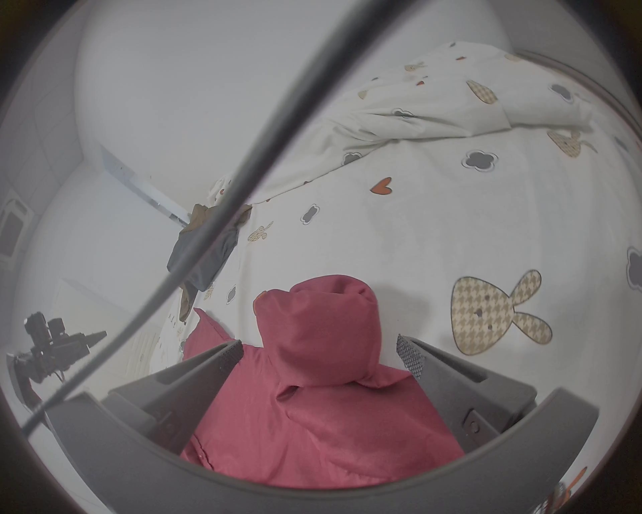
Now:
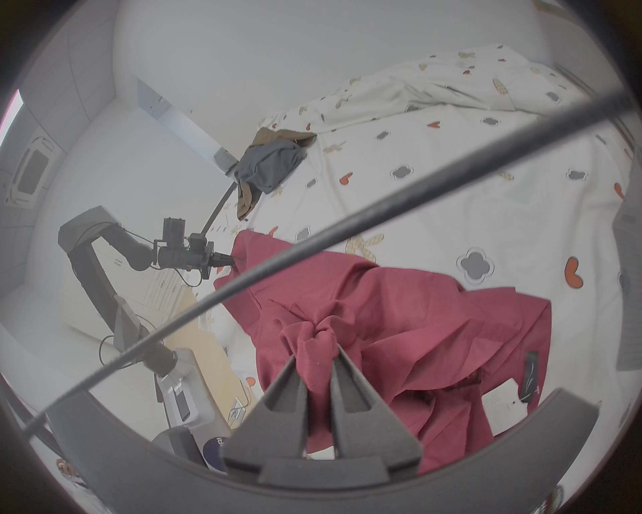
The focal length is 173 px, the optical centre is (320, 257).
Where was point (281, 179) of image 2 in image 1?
[213, 276]
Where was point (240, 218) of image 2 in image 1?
[181, 319]
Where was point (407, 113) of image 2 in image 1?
[345, 167]
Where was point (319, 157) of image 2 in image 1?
[245, 247]
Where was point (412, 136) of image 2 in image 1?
[348, 216]
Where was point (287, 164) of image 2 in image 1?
[215, 255]
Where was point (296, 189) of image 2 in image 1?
[220, 298]
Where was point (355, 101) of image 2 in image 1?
[283, 161]
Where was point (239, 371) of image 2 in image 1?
out of view
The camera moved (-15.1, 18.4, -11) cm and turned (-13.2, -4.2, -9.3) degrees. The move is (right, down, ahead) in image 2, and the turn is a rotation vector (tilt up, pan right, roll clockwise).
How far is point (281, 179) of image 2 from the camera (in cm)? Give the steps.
In image 1: (213, 276)
Lens distortion: too large to triangulate
Depth ≈ 62.7 cm
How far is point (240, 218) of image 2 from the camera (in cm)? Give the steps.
In image 1: (181, 319)
Lens distortion: too large to triangulate
Depth ≈ 69.3 cm
